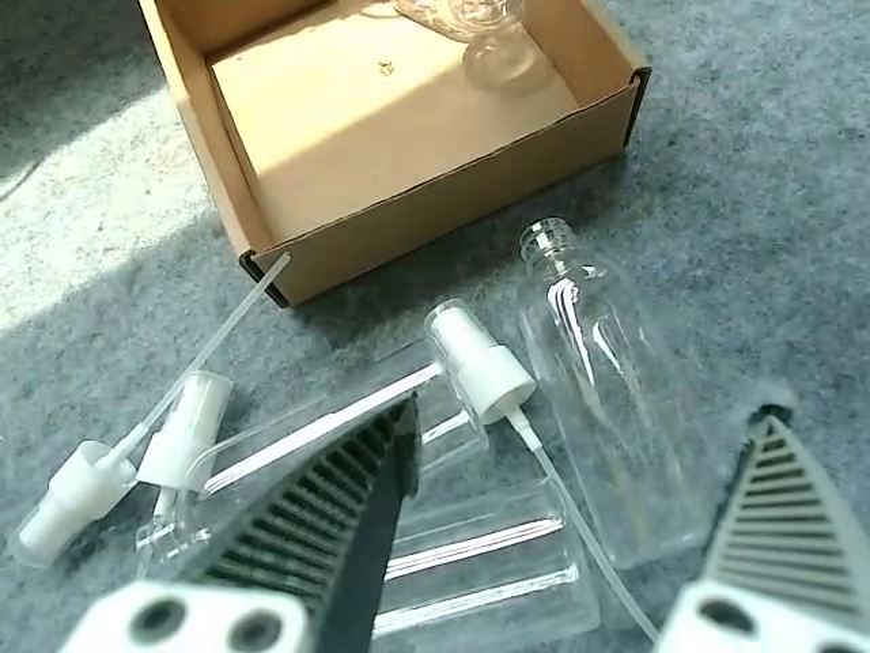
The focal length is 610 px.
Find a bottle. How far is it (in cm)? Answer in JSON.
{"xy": [600, 361], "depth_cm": 21.4}
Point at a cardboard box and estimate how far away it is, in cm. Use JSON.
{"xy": [348, 142], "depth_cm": 26.5}
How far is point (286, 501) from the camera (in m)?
0.099
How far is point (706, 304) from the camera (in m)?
0.216
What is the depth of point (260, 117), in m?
0.276
